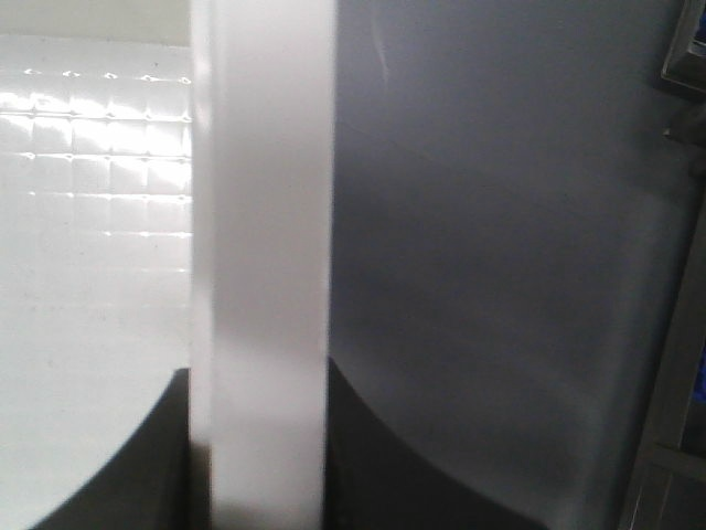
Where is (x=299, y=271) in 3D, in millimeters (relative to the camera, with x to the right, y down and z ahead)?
(-8, 4, 78)

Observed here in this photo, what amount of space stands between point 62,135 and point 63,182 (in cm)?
2.3

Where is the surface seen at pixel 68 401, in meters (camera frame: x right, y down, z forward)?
(-0.141, 0.079, 0.275)

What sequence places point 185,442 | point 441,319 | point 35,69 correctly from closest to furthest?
1. point 185,442
2. point 35,69
3. point 441,319

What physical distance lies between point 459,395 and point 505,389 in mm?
102

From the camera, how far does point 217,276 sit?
7.6 cm

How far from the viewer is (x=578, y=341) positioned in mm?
1185

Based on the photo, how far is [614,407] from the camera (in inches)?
46.55

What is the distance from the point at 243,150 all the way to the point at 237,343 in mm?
27

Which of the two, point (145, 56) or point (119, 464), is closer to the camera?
point (119, 464)

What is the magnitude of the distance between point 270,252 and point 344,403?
0.037 metres

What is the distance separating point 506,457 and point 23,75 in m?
1.147

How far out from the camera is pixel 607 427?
1.176m

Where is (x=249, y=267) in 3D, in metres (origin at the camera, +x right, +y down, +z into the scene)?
(-0.014, 0.003, 0.077)

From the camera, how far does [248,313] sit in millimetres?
78

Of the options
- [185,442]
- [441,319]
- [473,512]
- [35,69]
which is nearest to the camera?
[473,512]

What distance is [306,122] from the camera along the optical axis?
76mm

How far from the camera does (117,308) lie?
0.908ft

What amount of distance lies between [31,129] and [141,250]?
7.7 centimetres

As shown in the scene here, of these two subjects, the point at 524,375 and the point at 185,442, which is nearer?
the point at 185,442

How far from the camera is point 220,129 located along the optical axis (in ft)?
0.242

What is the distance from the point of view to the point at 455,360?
1145mm

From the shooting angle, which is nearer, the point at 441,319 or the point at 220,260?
the point at 220,260
